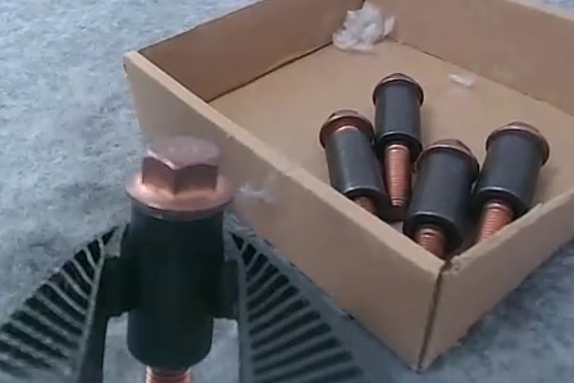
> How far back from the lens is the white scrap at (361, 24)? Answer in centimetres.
around 30.4 centimetres
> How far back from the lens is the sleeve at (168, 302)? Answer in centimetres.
around 11.2 centimetres
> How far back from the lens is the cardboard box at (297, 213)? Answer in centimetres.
around 17.3 centimetres
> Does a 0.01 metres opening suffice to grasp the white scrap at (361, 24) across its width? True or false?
false
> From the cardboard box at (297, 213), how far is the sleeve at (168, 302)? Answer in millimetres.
around 71 millimetres
